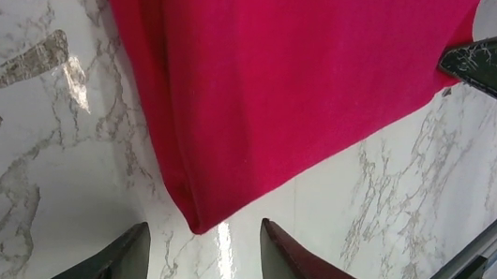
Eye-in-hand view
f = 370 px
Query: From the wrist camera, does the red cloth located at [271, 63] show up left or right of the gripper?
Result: Right.
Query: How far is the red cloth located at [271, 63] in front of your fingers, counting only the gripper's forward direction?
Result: Approx. 45 millimeters.
